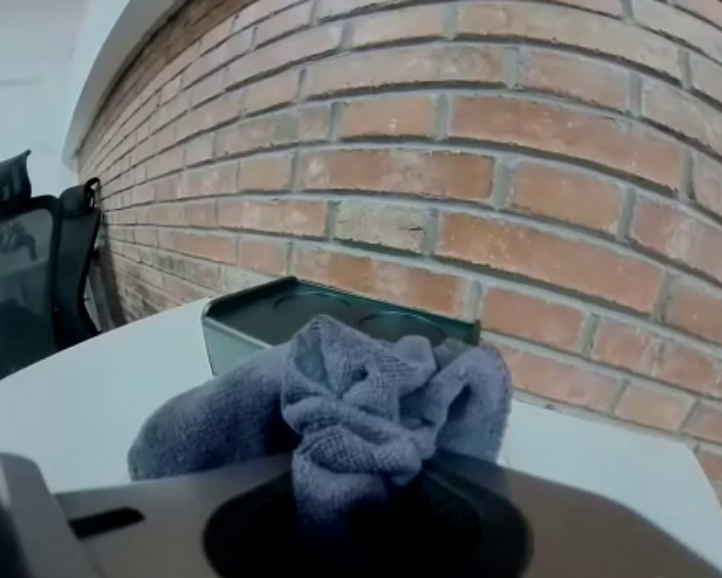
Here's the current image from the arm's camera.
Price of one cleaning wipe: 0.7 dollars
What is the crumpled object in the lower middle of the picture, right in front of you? A bluish-grey cloth
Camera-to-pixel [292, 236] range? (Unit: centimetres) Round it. 34 cm
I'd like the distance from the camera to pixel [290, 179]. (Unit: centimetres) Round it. 32 cm
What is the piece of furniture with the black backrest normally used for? It is a chair, normally used for sitting on.
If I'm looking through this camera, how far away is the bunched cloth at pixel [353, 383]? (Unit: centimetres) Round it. 8 cm
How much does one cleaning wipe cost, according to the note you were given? 0.7 dollars
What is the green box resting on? The green box is on the white table.
